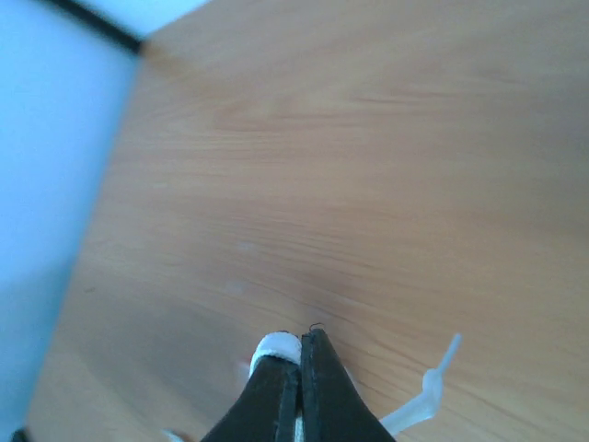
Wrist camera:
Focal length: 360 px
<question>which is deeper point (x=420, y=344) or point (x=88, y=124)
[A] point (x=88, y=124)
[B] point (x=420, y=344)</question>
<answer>[A] point (x=88, y=124)</answer>
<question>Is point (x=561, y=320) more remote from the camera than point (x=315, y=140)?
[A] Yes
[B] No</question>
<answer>[B] No</answer>
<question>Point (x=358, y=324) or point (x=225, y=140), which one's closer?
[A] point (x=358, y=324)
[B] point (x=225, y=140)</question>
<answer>[A] point (x=358, y=324)</answer>
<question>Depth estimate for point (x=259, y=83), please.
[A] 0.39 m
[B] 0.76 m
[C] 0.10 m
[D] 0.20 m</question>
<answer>[A] 0.39 m</answer>
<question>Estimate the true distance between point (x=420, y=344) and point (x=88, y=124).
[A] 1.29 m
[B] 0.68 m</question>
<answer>[B] 0.68 m</answer>
